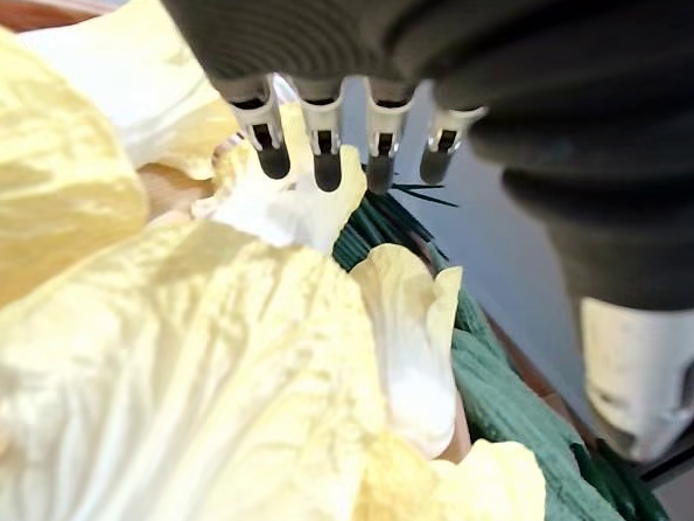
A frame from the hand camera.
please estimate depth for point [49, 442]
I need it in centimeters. Around 10.2 cm.
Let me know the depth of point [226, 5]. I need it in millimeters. Around 66 mm.
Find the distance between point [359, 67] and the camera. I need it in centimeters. Around 7.6 cm.
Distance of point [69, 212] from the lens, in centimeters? Around 13.4 cm.
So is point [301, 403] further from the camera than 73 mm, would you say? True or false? True.
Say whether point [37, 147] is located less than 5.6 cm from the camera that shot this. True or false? False.
